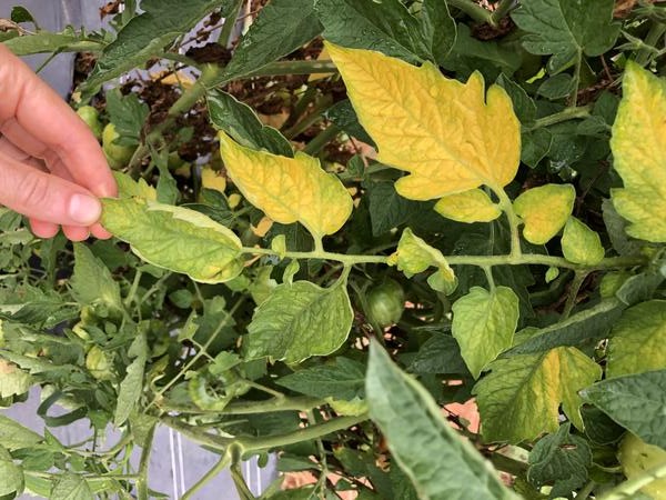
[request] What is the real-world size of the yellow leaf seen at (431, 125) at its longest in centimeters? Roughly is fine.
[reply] 11
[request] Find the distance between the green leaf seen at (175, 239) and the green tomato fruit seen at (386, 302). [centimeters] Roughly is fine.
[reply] 21
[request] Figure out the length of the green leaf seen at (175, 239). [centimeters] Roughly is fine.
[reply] 8
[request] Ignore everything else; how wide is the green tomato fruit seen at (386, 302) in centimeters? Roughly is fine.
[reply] 3
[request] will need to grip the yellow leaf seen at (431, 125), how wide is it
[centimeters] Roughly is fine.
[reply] 7
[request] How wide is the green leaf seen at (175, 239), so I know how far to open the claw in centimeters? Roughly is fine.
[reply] 3
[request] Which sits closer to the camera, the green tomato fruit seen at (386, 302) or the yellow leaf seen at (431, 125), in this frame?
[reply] yellow leaf
